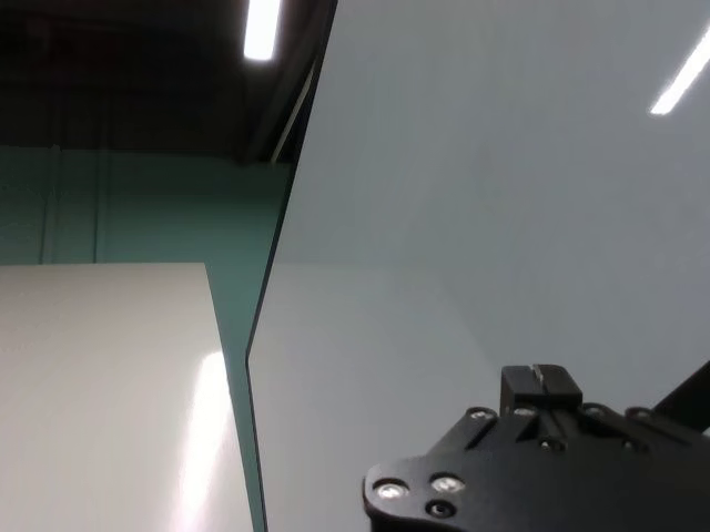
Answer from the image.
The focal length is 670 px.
Input: Give the depth of the point at (193, 508) relative to the camera.
Output: About 4.3 ft.
Input: Say the depth of the point at (655, 382).
Output: Depth: 0.7 ft.
Input: Does the point at (529, 311) lie farther from the camera than the point at (151, 111)?
Output: Nope
